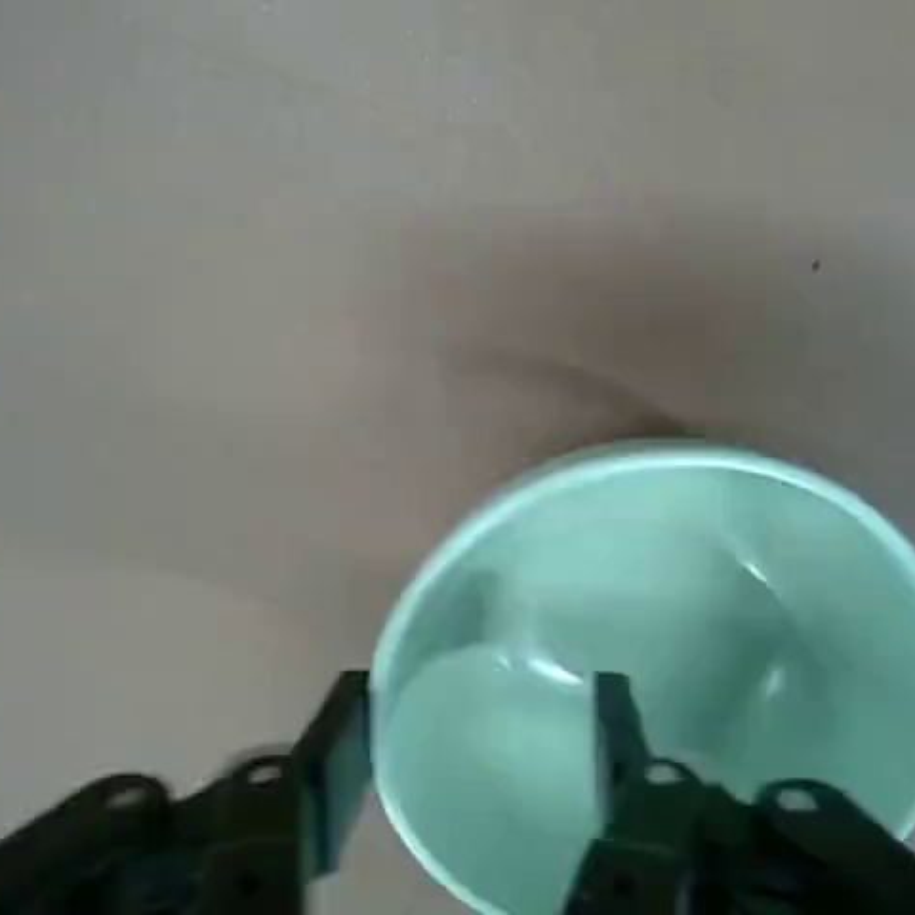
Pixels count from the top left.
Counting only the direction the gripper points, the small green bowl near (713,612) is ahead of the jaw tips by 2.8 cm.
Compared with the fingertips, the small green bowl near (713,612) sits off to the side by 5.4 cm to the right.
